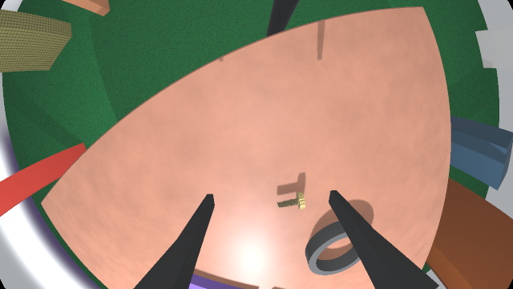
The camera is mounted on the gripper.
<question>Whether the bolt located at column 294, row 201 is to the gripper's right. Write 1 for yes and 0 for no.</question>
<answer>1</answer>
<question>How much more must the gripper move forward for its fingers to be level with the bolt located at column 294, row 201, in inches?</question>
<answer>2.3 inches</answer>
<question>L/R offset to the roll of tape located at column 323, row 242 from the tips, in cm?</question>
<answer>right by 7.2 centimeters</answer>
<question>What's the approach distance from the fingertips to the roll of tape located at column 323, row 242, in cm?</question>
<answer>4.8 centimeters</answer>
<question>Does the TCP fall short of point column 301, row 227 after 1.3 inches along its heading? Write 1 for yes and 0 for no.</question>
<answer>1</answer>
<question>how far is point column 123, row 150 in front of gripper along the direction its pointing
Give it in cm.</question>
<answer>6.6 centimeters</answer>
